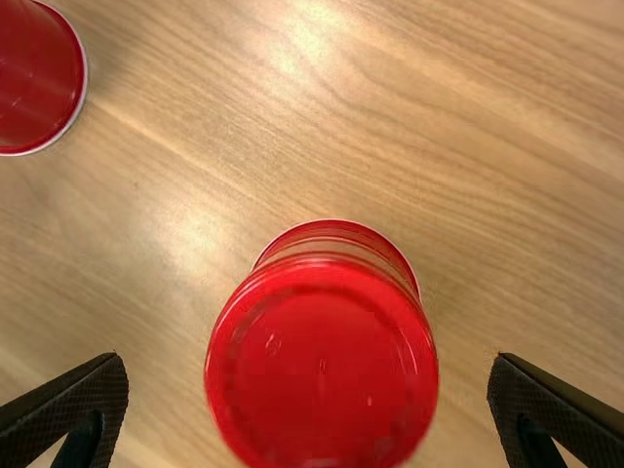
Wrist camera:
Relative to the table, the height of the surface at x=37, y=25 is 3 cm.
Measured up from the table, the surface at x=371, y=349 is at 11 cm.
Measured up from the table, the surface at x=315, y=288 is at 11 cm.
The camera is 21 cm above the table.
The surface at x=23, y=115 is 2 cm above the table.
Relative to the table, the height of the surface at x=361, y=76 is 0 cm.
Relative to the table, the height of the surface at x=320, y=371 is 11 cm.
